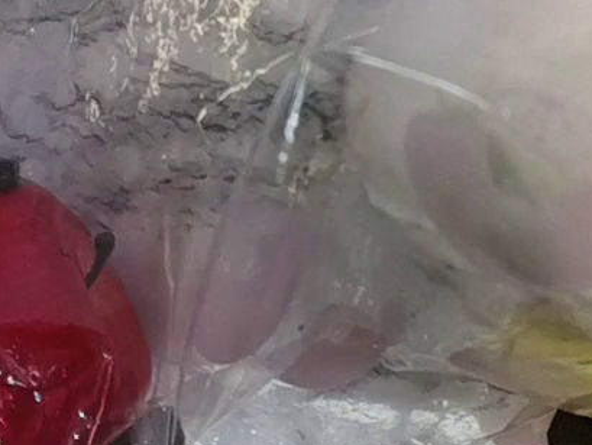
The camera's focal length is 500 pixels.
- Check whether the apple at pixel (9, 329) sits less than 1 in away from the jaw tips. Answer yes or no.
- no
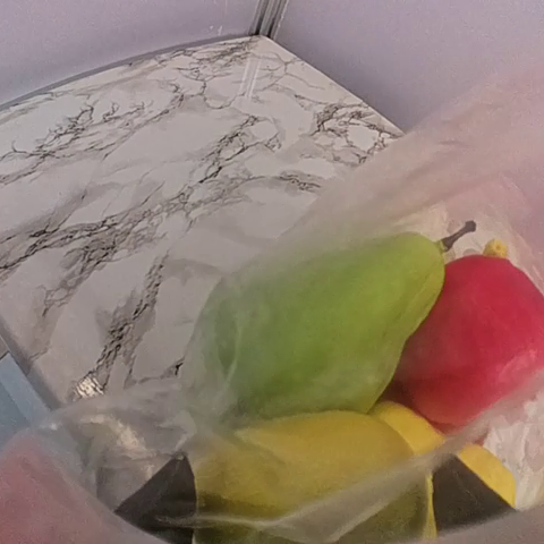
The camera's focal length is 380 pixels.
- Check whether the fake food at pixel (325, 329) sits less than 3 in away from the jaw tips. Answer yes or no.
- yes
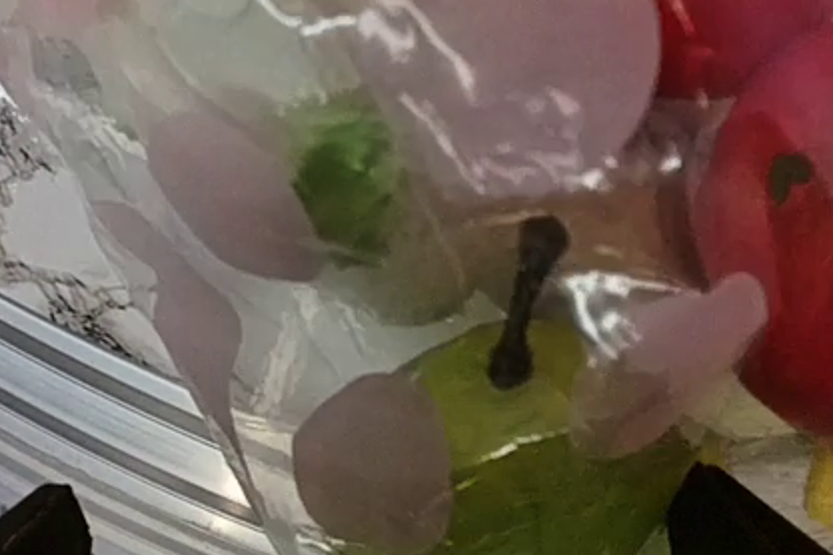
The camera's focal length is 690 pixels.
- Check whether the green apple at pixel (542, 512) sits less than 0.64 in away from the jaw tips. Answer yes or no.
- no
